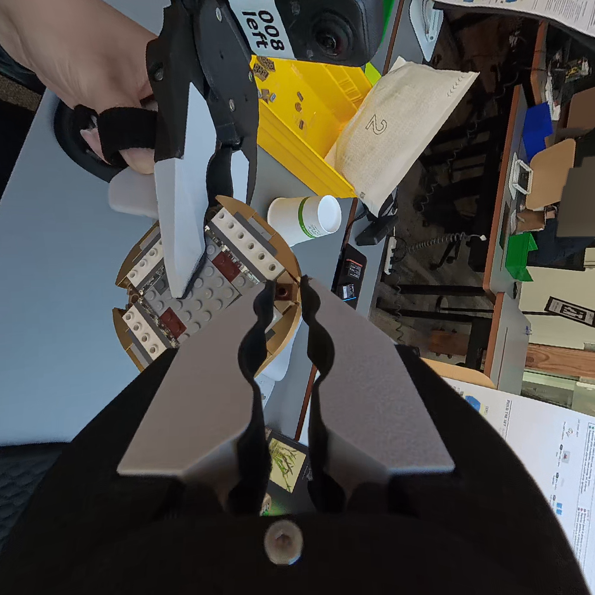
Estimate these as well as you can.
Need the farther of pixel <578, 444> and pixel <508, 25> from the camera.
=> pixel <508, 25>
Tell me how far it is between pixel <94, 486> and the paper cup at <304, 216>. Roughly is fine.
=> 53 centimetres
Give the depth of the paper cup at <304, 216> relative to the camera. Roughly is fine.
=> 56 centimetres
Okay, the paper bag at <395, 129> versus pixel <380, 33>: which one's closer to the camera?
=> pixel <380, 33>
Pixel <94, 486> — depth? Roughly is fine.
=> 6 centimetres
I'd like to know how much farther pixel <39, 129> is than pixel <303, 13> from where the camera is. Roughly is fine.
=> 20 centimetres
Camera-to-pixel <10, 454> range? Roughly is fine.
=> 35 centimetres
